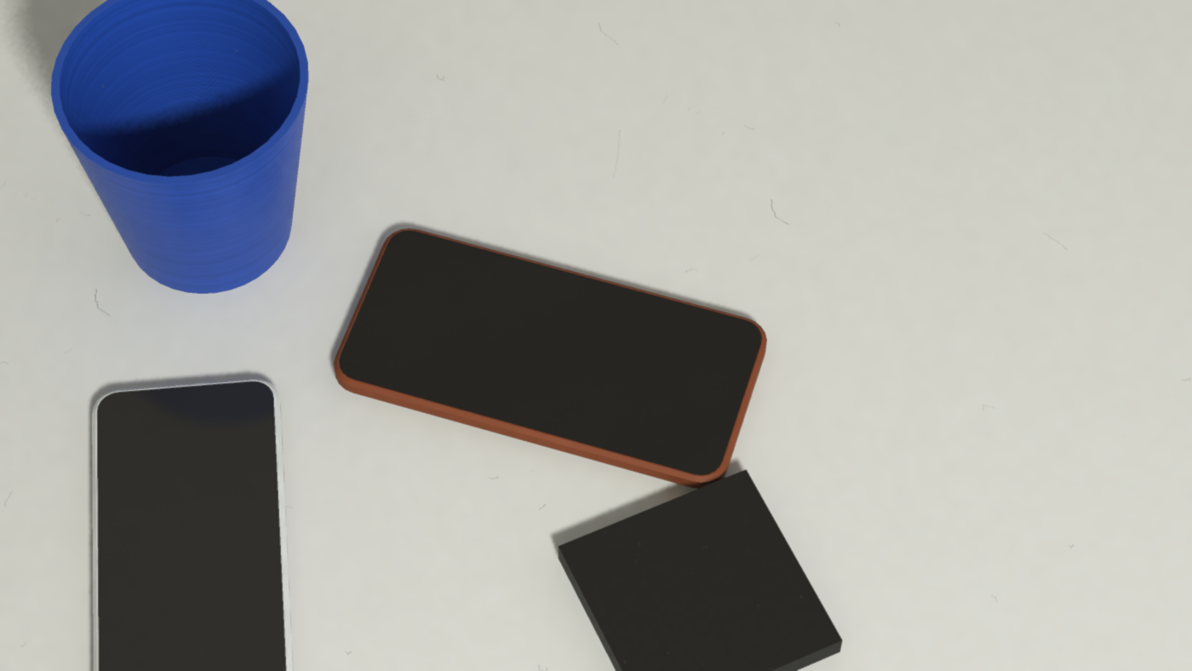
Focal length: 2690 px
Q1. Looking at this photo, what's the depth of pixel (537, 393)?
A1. Roughly 984 mm.

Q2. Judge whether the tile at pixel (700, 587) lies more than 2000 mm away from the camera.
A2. No

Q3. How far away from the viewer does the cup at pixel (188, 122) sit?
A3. Estimated at 1027 mm.

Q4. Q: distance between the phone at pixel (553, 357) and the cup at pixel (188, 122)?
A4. The distance is about 170 mm.

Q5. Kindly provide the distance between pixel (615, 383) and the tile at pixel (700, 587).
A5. I get 88 mm.

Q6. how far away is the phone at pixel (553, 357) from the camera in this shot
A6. It's 992 mm away.

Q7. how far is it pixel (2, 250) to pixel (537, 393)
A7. About 215 mm, straight-line.

